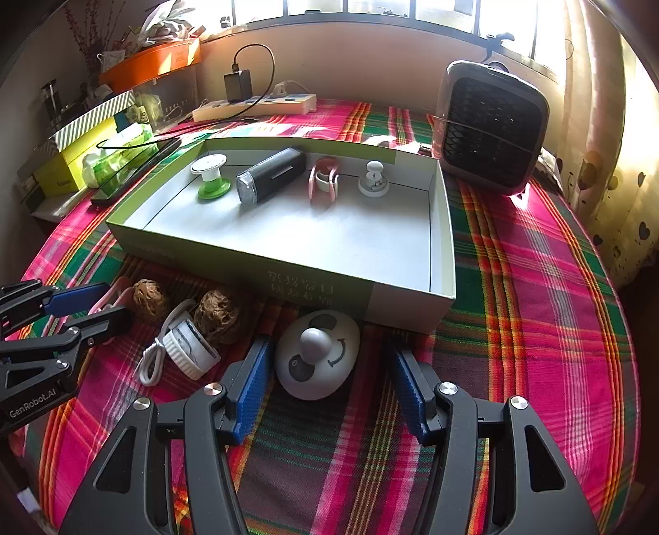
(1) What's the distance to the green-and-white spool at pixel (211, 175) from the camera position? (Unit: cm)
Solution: It's roughly 19.0 cm from the lens.
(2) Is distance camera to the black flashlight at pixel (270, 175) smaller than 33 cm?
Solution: Yes
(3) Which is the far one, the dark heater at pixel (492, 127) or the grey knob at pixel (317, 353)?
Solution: the dark heater
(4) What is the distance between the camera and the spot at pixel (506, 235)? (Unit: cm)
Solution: Close to 18.1 cm.
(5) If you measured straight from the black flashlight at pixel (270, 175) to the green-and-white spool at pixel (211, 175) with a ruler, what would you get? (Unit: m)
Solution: They're about 0.055 m apart.
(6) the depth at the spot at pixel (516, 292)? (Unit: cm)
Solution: About 14.3 cm from the camera.
